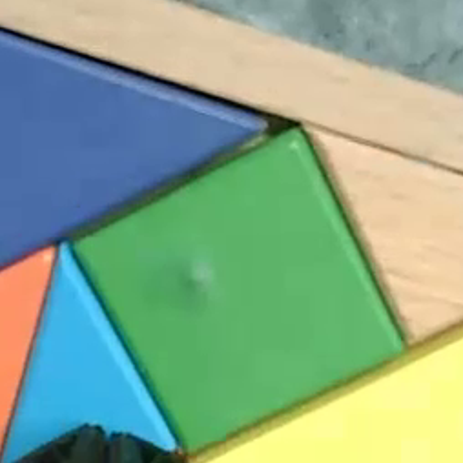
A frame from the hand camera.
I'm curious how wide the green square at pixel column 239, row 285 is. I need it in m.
0.034 metres.
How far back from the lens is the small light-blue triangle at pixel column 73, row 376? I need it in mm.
118 millimetres.
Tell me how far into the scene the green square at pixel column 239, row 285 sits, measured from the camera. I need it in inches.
4.5 inches.
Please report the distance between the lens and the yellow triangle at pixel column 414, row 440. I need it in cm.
11.9 centimetres.
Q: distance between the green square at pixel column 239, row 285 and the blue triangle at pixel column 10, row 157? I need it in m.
0.036 metres.
